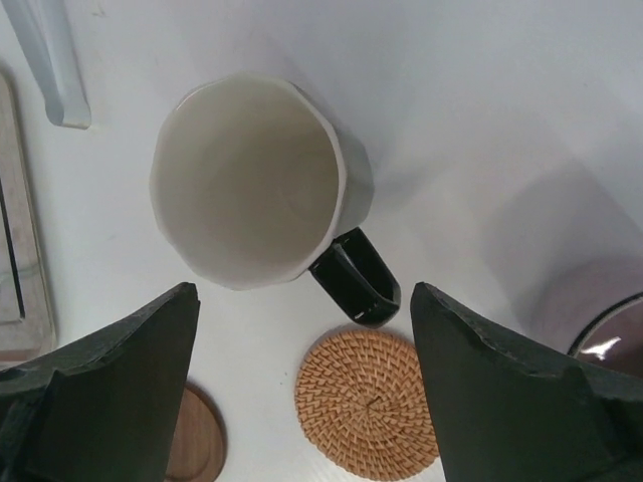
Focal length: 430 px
<question>Which is at a greater distance from the camera, the spot at pixel (223, 264) or the spot at pixel (561, 186)?
(1) the spot at pixel (223, 264)
(2) the spot at pixel (561, 186)</question>
<answer>(2)</answer>
<question>What's the z-distance of the spot at pixel (362, 59) from the camera?
(1) 120.0 cm
(2) 25.6 cm
(3) 55.4 cm</question>
<answer>(2)</answer>
<question>Give me the depth of the spot at pixel (608, 258).
(1) 12.8 cm
(2) 4.0 cm
(3) 7.2 cm
(4) 22.8 cm</question>
<answer>(4)</answer>
